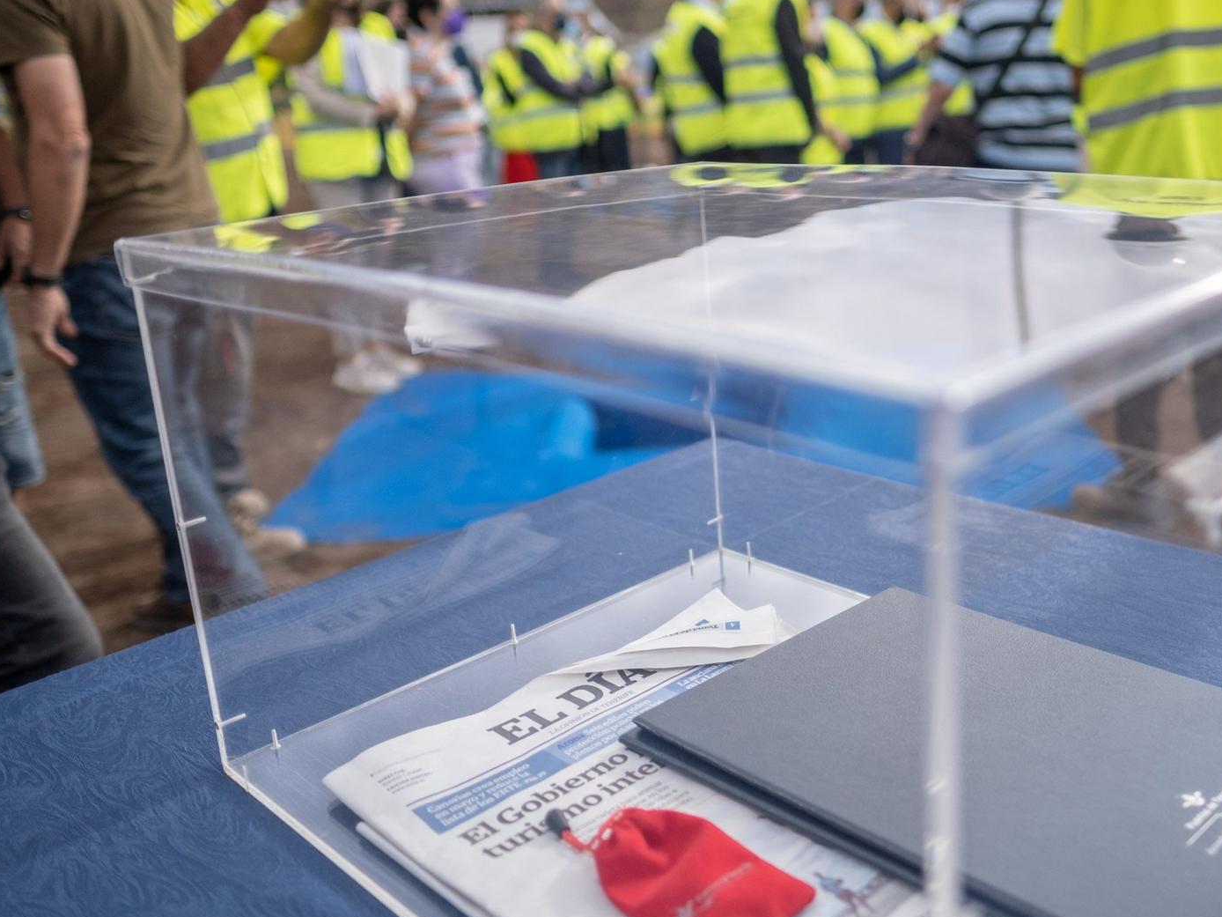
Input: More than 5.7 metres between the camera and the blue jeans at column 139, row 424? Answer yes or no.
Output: no
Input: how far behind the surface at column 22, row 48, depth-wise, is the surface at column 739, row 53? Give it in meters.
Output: 3.08 metres
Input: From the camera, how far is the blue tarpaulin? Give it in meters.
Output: 3.20 metres
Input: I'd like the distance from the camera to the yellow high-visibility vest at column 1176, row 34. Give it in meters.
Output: 3.33 metres
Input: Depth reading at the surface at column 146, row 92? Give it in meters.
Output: 2.88 metres
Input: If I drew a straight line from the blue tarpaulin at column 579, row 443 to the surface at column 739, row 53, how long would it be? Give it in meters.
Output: 2.96 metres
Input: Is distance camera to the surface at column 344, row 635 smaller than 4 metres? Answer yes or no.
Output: yes
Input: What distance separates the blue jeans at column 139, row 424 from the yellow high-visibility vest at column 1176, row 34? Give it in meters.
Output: 2.55 metres
